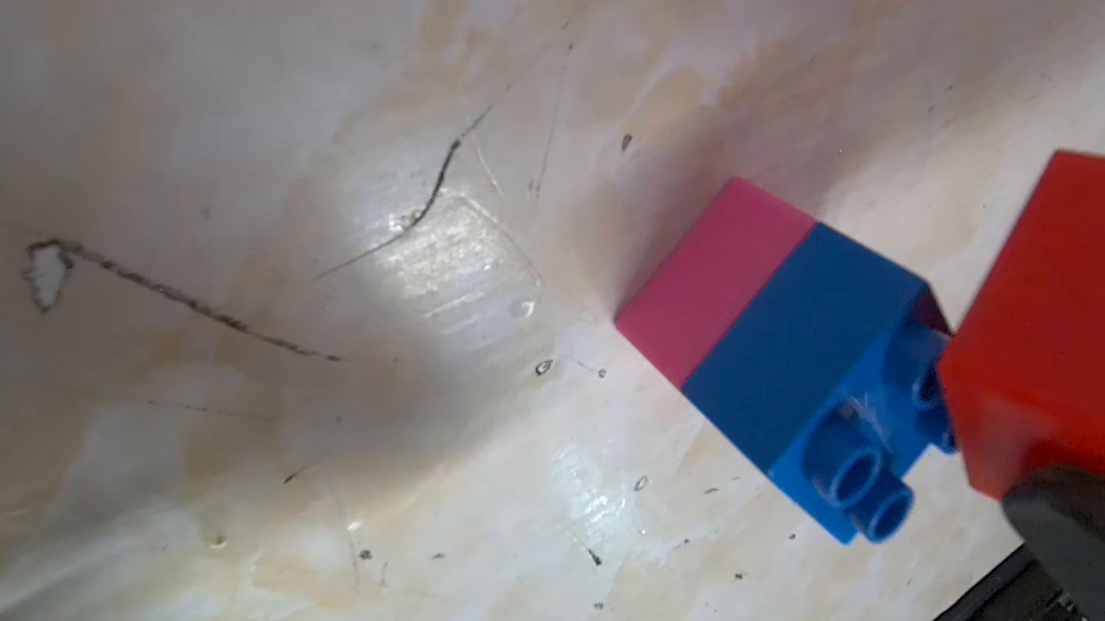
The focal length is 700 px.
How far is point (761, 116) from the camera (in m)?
0.117
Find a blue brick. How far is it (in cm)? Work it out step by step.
Pixel: (816, 384)
Edges: (771, 479), (928, 287)
Size in pixels = √((928 - 771)² + (479 - 287)²) = 248 px
Real size ≈ 3.1 cm
Distance = focal length · real size / size in pixels = 700 · 3.1 / 248 = 8.8 cm
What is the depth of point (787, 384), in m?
0.095
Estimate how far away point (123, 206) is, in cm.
7.5
